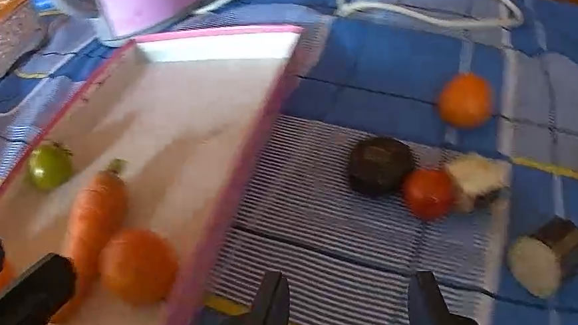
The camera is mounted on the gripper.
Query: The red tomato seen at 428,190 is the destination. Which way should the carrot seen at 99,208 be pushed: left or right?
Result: right
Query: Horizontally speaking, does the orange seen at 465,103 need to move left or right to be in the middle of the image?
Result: left
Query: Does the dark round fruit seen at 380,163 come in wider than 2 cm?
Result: yes
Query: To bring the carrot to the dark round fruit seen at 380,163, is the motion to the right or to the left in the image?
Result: right
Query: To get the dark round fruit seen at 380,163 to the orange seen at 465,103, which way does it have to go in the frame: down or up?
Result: up
